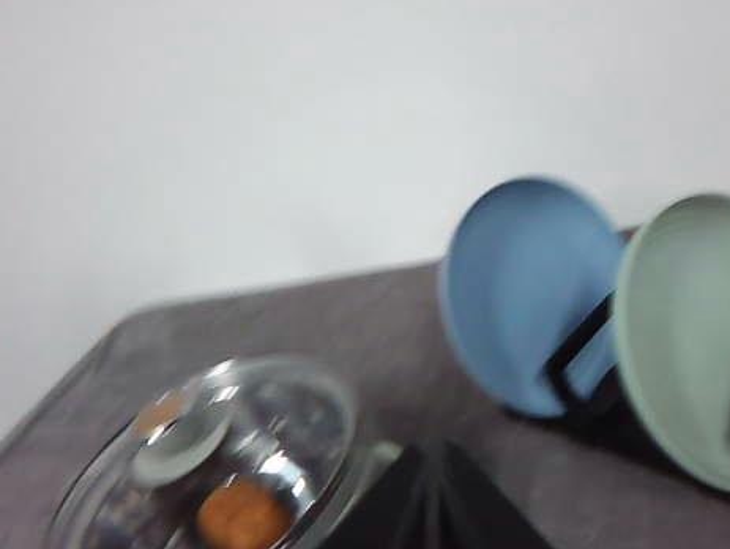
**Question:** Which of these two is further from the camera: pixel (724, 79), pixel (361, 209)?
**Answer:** Pixel (361, 209) is the farther one.

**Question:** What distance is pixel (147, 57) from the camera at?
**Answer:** 90.1 centimetres.

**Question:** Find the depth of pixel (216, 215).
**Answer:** Roughly 101.6 centimetres from the viewpoint.

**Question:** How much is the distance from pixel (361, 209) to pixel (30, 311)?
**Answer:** Close to 70.2 centimetres.

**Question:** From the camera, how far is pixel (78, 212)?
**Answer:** Estimated at 110.6 centimetres.

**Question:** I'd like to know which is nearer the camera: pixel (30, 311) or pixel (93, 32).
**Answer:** Looks like pixel (93, 32).

